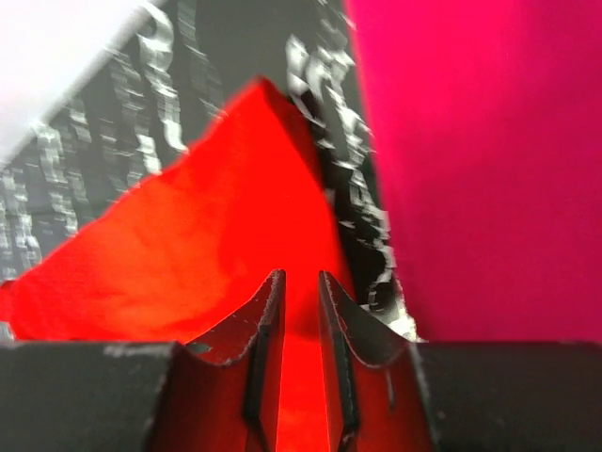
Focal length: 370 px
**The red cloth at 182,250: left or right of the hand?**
With respect to the fingers, the red cloth at 182,250 is located on the left.

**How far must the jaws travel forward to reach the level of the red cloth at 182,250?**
In the pointing direction, the distance still to close between the jaws and the red cloth at 182,250 is 2.8 in.

